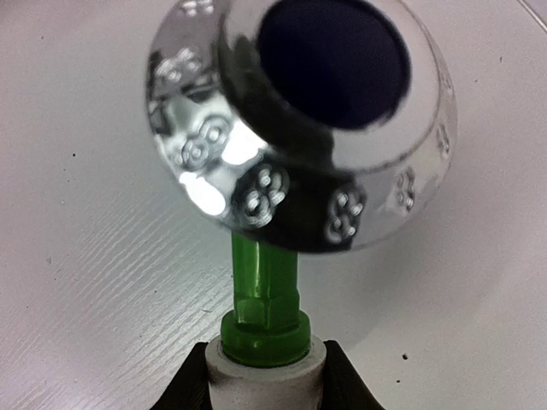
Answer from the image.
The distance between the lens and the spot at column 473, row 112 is 15.5 centimeters.
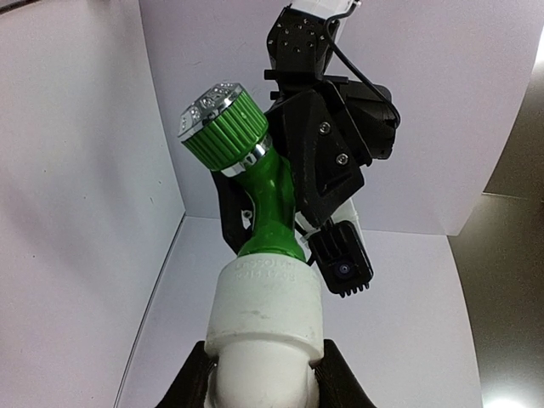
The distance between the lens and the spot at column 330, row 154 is 16.1 centimeters.
